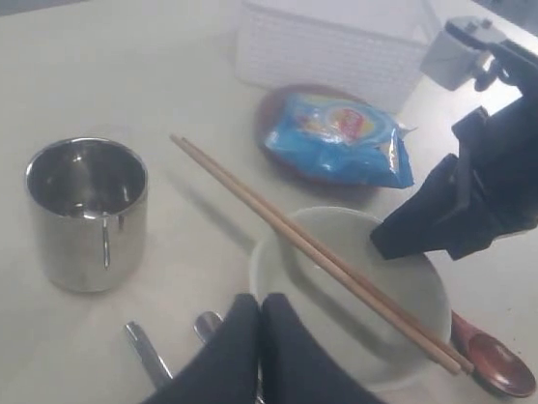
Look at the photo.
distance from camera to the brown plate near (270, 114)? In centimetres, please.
From where the picture was taken, the brown plate near (270, 114) is about 47.1 centimetres away.

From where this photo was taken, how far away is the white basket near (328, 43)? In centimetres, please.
Measured from the camera, the white basket near (328, 43) is 50.7 centimetres away.

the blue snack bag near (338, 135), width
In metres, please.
From the image, the width of the blue snack bag near (338, 135) is estimated at 0.126 metres.

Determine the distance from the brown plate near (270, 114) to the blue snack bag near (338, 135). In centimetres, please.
The direct distance between the brown plate near (270, 114) and the blue snack bag near (338, 135) works out to 7.9 centimetres.

